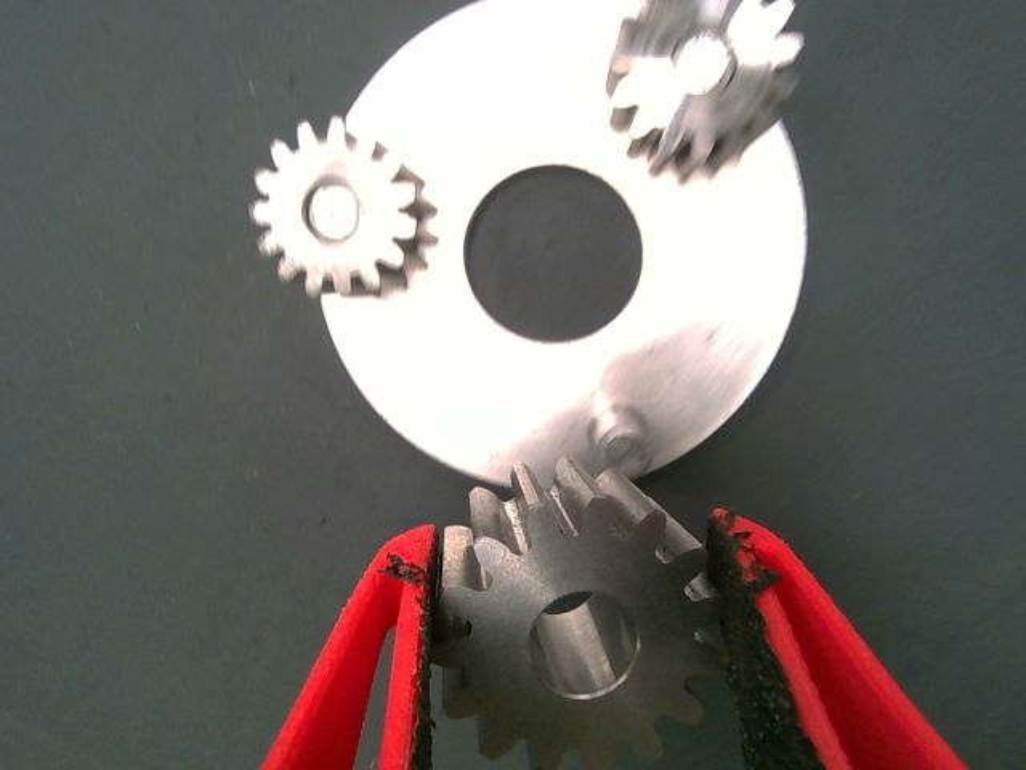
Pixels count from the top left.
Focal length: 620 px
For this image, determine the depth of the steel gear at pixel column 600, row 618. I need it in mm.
The camera is 95 mm from the steel gear at pixel column 600, row 618.
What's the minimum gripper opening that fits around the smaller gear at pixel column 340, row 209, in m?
It's about 0.040 m across.
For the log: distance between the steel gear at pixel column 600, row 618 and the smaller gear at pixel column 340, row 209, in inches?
Roughly 4.3 in in a straight line.
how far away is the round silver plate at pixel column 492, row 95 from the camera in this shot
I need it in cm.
16.5 cm.
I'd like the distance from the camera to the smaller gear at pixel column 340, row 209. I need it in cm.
Approximately 14.7 cm.
